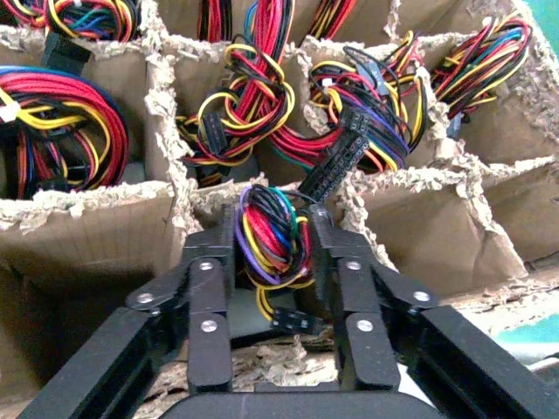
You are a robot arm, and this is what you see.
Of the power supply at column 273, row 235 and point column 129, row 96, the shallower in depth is the power supply at column 273, row 235.
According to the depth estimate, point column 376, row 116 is 20cm from the camera.
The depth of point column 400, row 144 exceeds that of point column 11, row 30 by 5cm.
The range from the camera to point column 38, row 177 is 23cm.
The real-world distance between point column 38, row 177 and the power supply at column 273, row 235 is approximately 17cm.
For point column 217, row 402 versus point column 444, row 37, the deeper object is point column 444, row 37.
